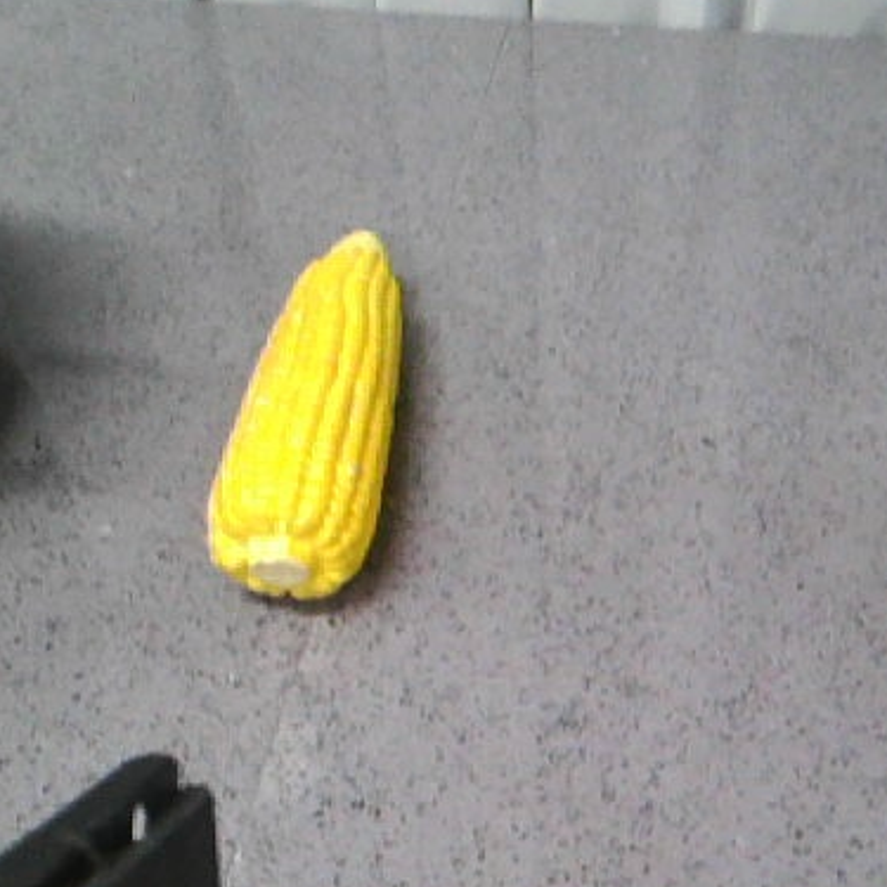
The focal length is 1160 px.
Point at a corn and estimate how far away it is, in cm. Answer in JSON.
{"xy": [294, 500], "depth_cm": 34.8}
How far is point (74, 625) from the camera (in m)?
0.367
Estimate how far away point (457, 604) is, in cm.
37.5
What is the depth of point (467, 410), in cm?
44.1
